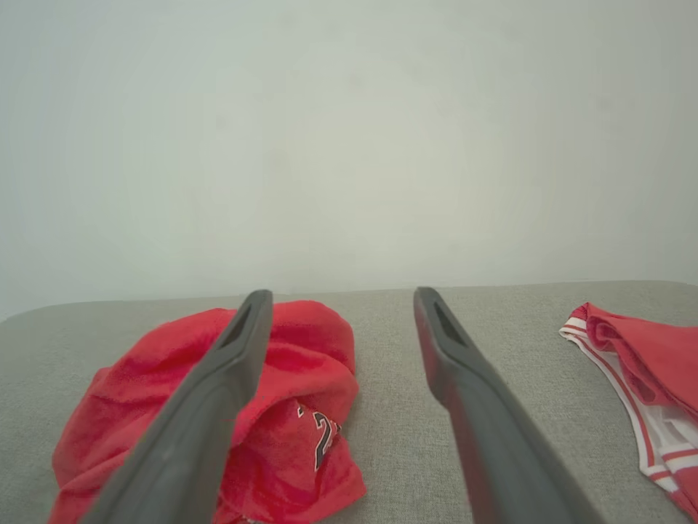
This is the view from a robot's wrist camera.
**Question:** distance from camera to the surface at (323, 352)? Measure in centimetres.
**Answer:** 25.4

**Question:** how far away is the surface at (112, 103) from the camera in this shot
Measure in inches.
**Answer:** 24.5

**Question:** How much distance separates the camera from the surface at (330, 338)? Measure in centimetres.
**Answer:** 25.8

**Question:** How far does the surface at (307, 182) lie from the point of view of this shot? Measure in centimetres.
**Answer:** 59.7

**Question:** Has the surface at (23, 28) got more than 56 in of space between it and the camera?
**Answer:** No.

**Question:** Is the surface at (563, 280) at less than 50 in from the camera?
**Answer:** Yes.

